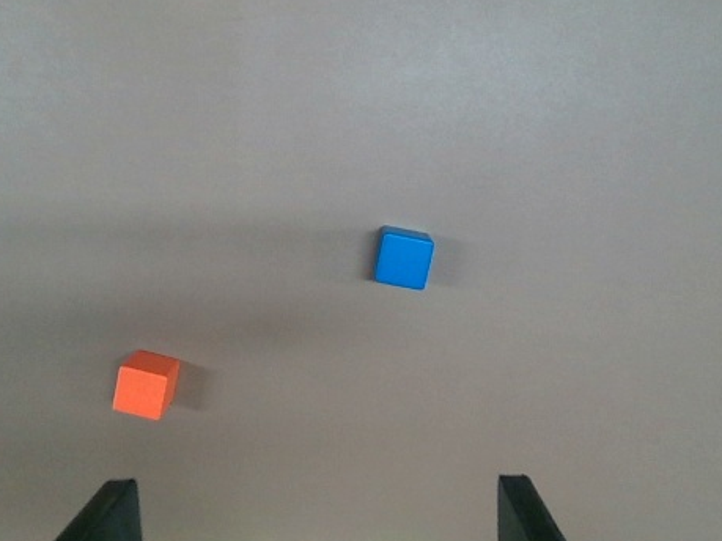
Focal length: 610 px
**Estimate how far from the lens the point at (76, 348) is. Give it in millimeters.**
Around 661 millimeters.

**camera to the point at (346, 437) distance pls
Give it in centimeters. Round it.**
Its depth is about 68 centimeters.

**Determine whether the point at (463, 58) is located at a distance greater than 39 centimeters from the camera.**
yes

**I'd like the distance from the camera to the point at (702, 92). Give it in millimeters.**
Looks like 600 millimeters.

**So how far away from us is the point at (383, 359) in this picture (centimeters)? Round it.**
66 centimeters from the camera.

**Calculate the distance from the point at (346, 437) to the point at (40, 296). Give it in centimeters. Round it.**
approx 37 centimeters

